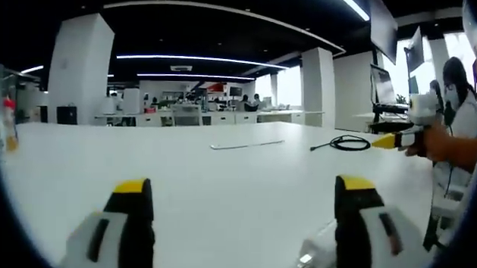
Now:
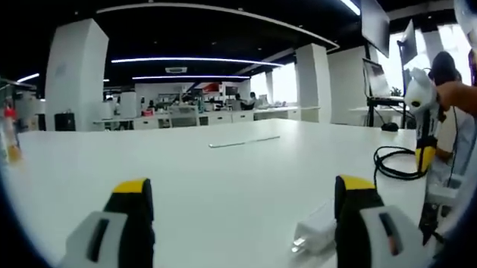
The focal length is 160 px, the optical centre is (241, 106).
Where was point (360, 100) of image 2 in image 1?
[366, 106]
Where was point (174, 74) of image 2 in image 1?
[179, 72]
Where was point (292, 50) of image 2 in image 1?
[298, 53]
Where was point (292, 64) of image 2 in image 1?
[297, 67]
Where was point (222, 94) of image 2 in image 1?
[226, 94]
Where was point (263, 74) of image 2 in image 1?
[268, 76]
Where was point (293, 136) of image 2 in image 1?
[297, 141]
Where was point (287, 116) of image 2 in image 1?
[290, 119]
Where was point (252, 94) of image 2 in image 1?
[256, 95]
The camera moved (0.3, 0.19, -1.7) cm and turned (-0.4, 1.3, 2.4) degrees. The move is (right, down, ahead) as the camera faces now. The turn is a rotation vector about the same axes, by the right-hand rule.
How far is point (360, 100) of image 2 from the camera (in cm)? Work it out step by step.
In image 1: (366, 106)
Lens distortion: too large to triangulate
Depth by eye: about 396.1 cm
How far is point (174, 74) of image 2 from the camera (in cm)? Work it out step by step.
In image 1: (179, 72)
Lens distortion: small
With the camera's turn undone = (179, 72) rotated by (0.4, -1.3, -2.4) degrees = (173, 73)
Parallax in x = 173 - 174 = -1 px, too small to triangulate
Depth by eye: about 534.8 cm
